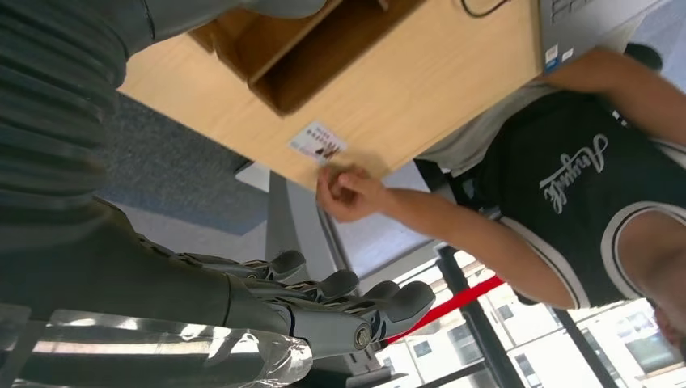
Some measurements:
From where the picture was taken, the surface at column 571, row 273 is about 27in away.
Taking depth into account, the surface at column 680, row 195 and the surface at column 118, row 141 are 63in apart.
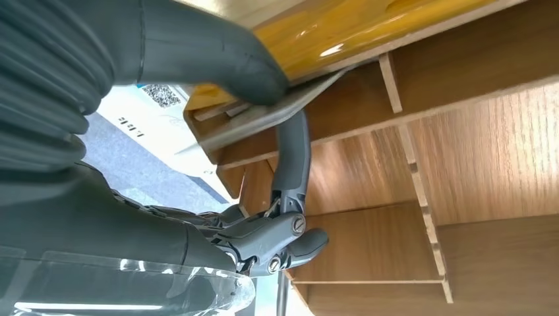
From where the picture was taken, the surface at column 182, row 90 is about 8in away.
